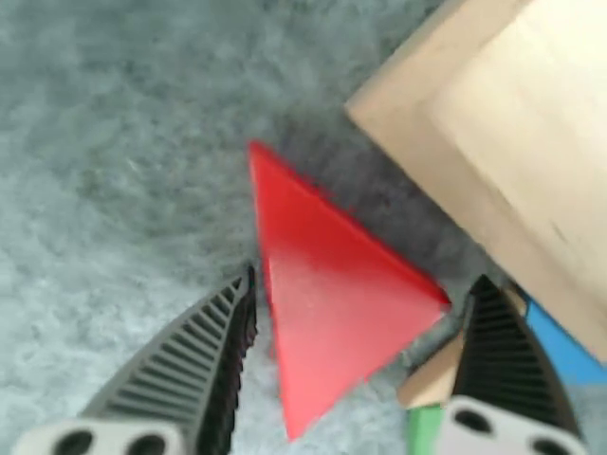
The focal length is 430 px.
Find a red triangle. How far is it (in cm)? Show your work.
Location: (333, 304)
Opposite edges: (265, 291), (417, 269)
Size in pixels = √((417 - 265)² + (291 - 269)²) = 154 px
Physical size ≈ 4.0 cm
Distance from the camera = focal length × physical size / size in pixels = 430 × 4.0 / 154 = 11.2 cm
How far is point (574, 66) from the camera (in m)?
0.102
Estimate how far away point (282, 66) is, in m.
0.098
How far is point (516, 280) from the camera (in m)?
0.121
